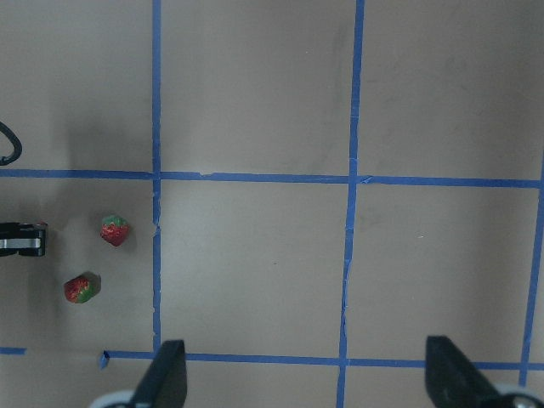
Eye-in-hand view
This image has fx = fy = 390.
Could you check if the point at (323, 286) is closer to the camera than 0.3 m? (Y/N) N
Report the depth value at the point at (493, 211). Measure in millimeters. 486 mm
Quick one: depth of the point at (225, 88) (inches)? 18.7 in
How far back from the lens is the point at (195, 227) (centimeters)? 49.5 cm
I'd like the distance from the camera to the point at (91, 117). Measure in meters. 0.482 m
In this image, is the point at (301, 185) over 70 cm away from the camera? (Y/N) N
